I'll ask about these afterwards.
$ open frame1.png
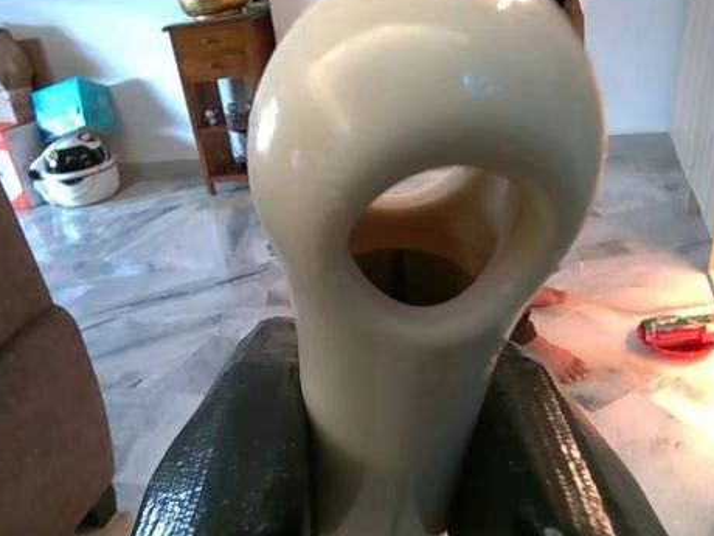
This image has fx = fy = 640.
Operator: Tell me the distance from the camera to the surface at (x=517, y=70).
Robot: Approximately 7.9 cm.
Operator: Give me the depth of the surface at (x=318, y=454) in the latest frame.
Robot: Roughly 7.2 cm.
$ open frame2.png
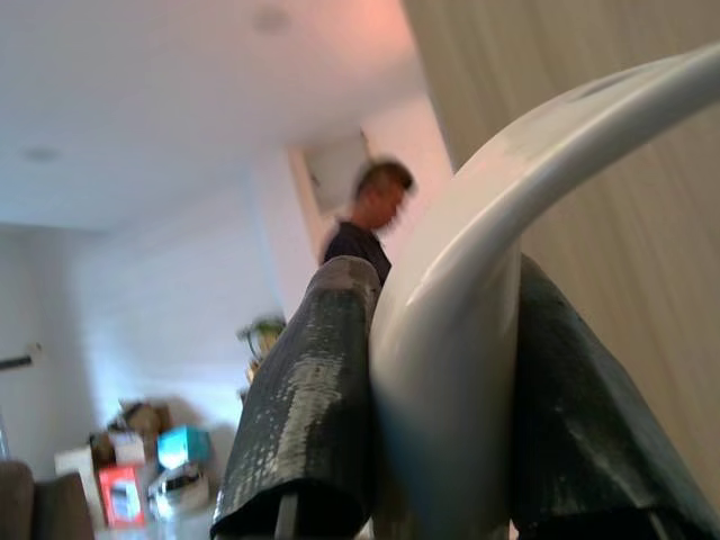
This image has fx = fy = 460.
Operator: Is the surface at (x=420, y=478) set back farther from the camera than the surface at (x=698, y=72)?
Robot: nope
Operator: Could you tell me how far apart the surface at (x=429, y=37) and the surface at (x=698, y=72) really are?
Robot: 77.8 cm or so.
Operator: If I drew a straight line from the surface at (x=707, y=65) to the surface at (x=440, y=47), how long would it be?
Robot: Somewhere around 76.4 cm.
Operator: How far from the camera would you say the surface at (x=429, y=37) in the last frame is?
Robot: Maybe 78.3 cm.
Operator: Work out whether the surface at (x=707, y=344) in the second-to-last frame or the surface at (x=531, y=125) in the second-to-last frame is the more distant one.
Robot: The more distant is the surface at (x=707, y=344) in the second-to-last frame.
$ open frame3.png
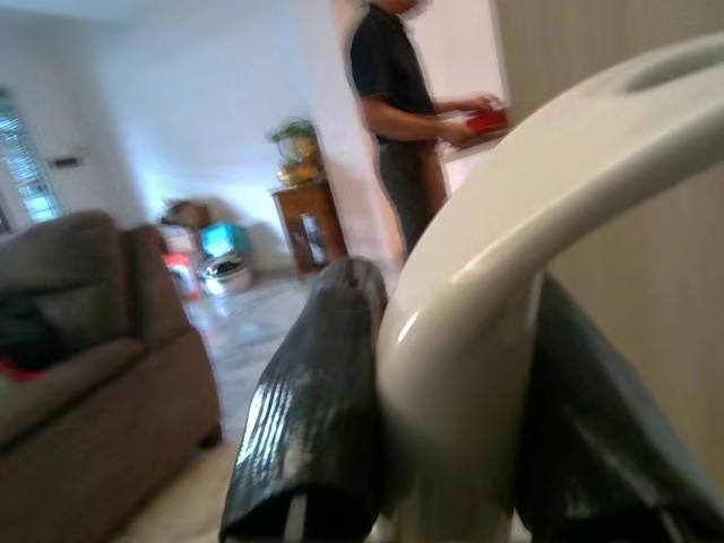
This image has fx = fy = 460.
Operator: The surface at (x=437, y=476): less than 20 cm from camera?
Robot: yep
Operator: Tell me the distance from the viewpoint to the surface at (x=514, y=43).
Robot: The surface at (x=514, y=43) sits about 78.3 cm away.
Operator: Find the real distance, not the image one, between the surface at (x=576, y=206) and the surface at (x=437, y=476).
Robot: Somewhere around 5.6 cm.
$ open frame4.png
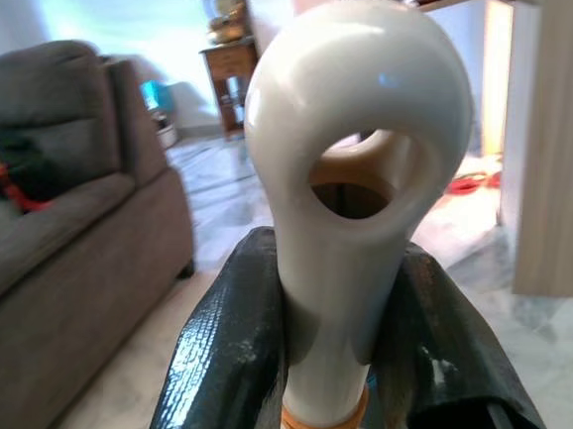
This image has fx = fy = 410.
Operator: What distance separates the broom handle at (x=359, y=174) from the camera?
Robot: The broom handle at (x=359, y=174) sits about 6.8 cm away.
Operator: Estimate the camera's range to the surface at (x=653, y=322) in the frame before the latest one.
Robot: About 87.9 cm from the camera.
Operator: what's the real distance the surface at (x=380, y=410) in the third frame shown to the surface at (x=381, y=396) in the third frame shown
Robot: Looks like 0.2 cm.
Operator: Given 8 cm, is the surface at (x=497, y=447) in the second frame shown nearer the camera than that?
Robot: yep
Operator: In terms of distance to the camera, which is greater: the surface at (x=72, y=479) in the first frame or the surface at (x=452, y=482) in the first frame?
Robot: The surface at (x=72, y=479) in the first frame, it's more distant.
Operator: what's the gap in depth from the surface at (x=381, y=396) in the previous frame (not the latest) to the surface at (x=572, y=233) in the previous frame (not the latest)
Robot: My estimate is 2.7 cm.
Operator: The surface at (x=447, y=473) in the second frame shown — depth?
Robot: I'd say 6.0 cm.
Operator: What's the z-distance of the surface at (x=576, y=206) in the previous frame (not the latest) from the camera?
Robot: 8.6 cm.
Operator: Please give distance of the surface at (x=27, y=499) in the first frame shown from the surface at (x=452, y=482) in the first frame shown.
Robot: Close to 101.1 cm.
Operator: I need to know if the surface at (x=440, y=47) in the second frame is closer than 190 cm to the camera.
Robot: yep
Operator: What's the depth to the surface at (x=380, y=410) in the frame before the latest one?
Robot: The camera is 6.3 cm from the surface at (x=380, y=410) in the frame before the latest one.
